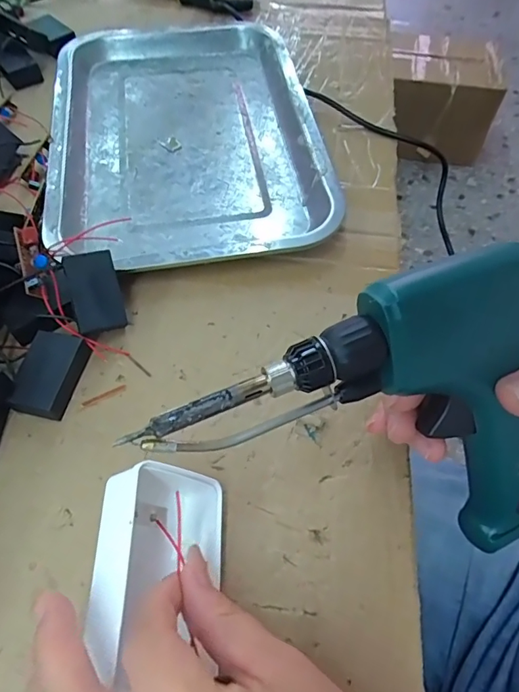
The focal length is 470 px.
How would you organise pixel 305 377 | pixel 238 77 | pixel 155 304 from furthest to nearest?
pixel 238 77
pixel 155 304
pixel 305 377

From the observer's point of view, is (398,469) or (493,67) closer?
(398,469)

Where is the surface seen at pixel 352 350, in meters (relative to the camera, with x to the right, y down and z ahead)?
(0.034, 0.002, 0.172)

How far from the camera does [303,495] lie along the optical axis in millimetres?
252

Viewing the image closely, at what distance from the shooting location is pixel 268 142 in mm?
403

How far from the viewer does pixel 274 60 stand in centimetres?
45.0

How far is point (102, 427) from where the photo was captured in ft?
0.89

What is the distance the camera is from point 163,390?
11.13 inches

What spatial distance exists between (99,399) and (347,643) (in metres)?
0.18

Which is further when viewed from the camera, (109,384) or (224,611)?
(109,384)

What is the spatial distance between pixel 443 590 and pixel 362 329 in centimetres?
30.2

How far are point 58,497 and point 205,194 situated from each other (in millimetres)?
239

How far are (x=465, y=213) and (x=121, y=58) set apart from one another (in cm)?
138.4

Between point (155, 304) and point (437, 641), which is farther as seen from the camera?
point (437, 641)

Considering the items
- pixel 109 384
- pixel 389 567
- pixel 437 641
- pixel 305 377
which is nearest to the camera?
pixel 305 377

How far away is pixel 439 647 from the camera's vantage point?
37.0cm

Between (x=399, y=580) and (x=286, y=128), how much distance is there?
0.35 metres

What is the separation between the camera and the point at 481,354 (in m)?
0.20

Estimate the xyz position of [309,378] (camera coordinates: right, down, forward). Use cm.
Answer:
(1.8, 1.2, 17.5)

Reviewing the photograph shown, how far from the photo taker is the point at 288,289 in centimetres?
32.4

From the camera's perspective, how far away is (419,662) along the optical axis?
212mm

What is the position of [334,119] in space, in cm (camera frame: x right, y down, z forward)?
(6.6, -20.1, 41.9)

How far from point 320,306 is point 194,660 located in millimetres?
217
